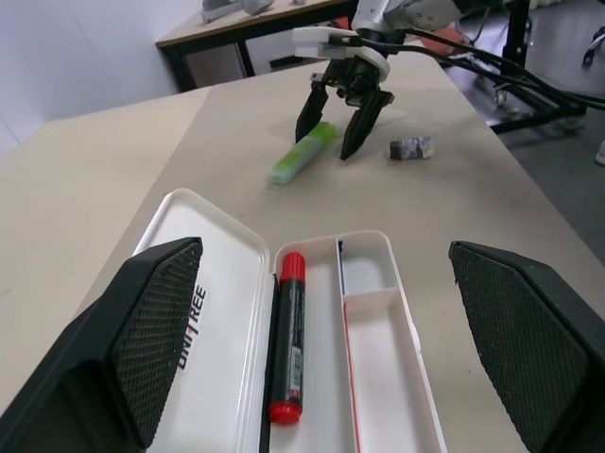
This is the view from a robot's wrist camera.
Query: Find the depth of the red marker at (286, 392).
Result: 18.7cm
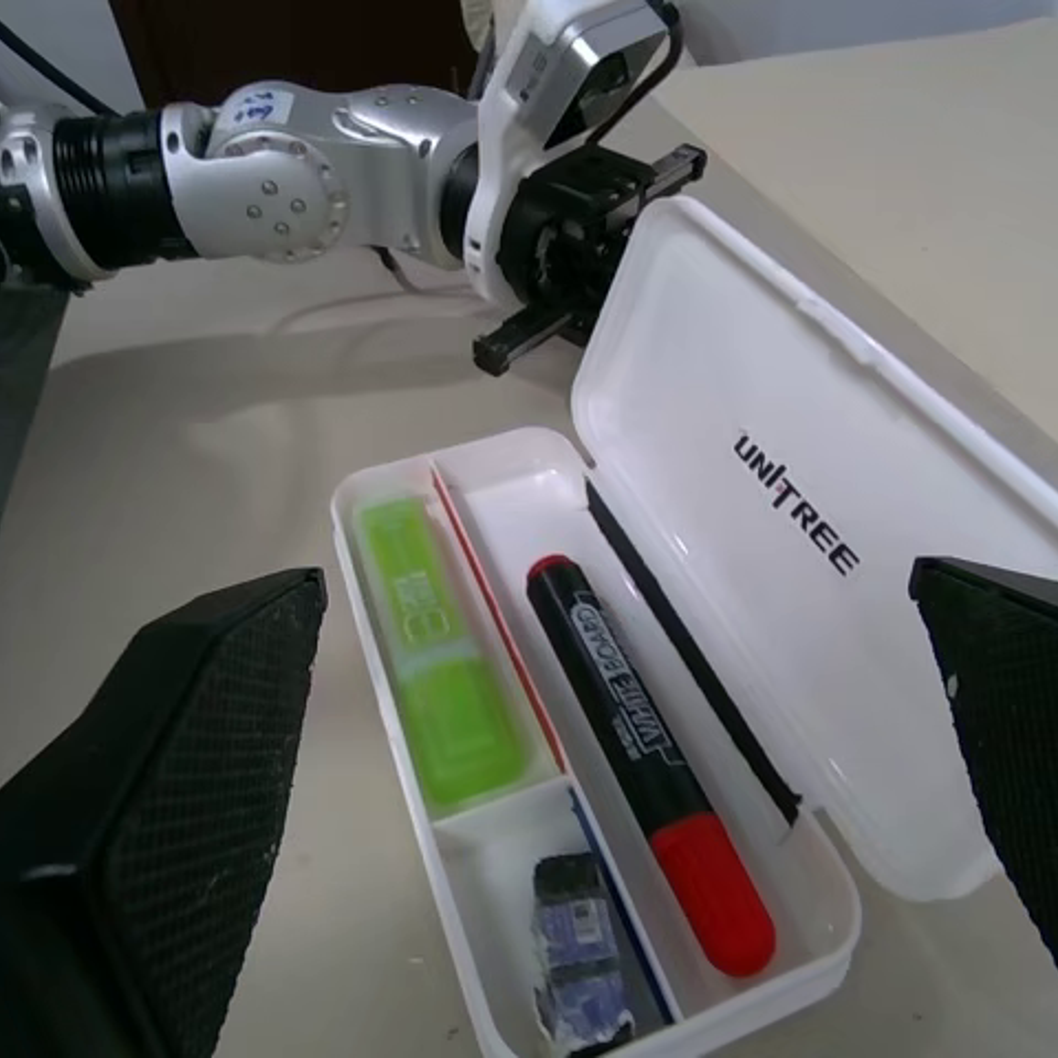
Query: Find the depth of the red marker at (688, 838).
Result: 19.8cm
